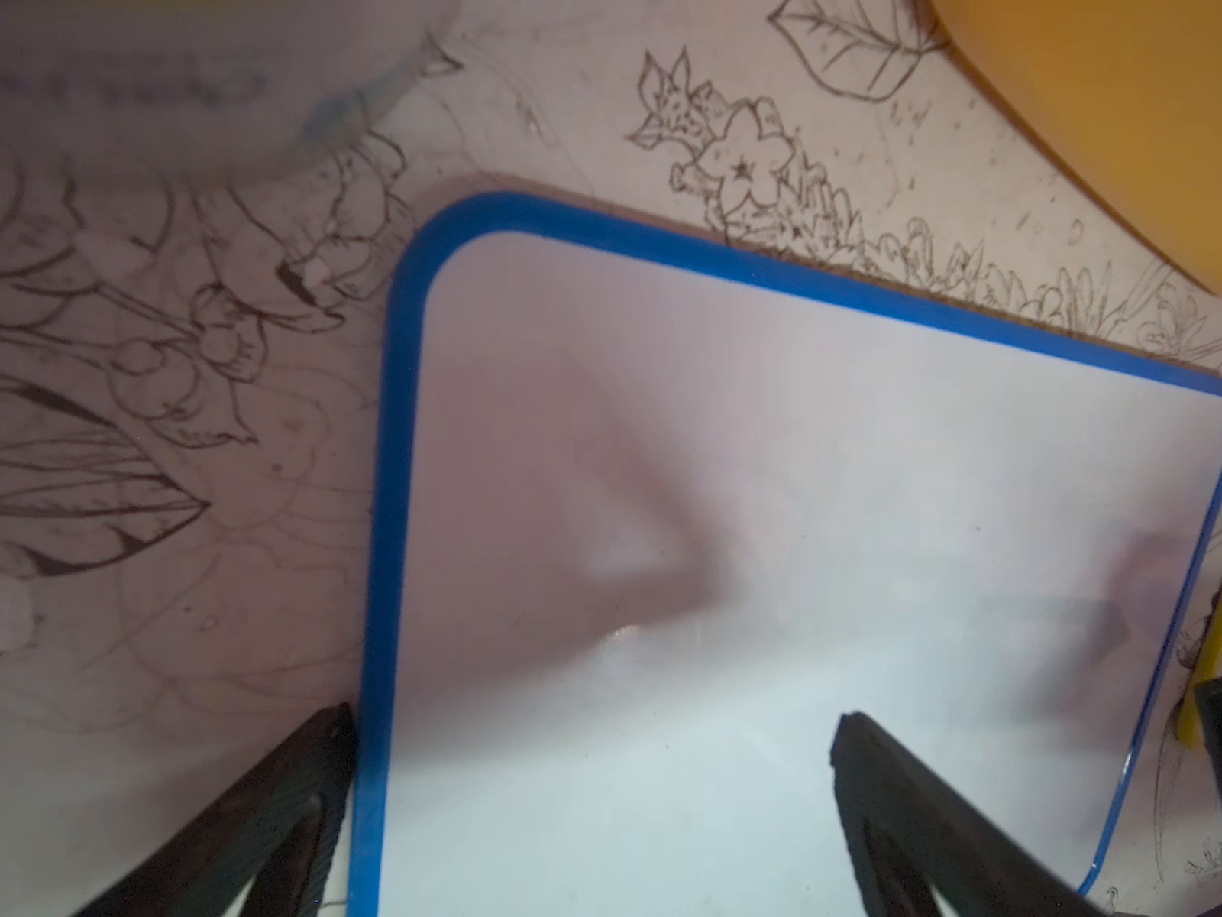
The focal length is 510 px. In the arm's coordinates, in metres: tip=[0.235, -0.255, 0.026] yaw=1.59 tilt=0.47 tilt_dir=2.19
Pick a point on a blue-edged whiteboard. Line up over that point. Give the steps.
Blue-edged whiteboard: pixel (753, 498)
Going straight down, the gripper lands at: (563, 682)
Offset right in the picture ≈ 0.047 m
Offset up in the picture ≈ 0.034 m
Picture right, in the arm's axes = (cos(yaw), sin(yaw)) = (cos(1.59), sin(1.59)) = (-0.019, 1.000)
Picture up, in the arm's axes = (-sin(yaw), cos(yaw)) = (-1.000, -0.019)
Move = offset right * picture right + offset up * picture up = 0.047 * (-0.019, 1.000) + 0.034 * (-1.000, -0.019) = (-0.035, 0.046) m
New position = tip + move = (0.235, -0.255) + (-0.035, 0.046) = (0.200, -0.209) m
Distance to move = sqrt((-0.035)^2 + 0.046^2) = 0.058 m
Lined up already (within 0.02 m)? 0.058 >= 0.02, so no
